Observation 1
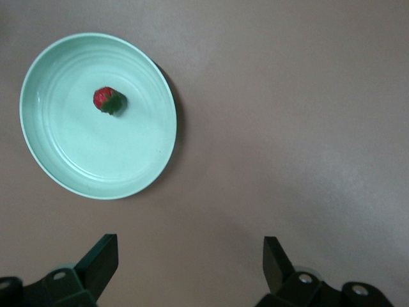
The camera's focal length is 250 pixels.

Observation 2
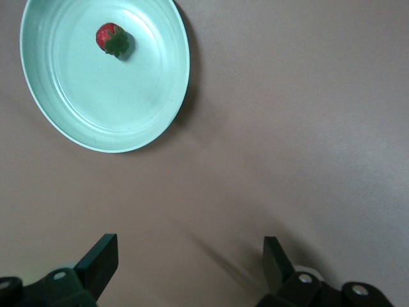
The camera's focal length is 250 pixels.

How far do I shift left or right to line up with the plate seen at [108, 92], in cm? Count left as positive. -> 10.5
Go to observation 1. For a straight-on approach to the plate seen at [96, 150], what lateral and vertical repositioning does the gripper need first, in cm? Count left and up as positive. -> (13.6, 5.5)
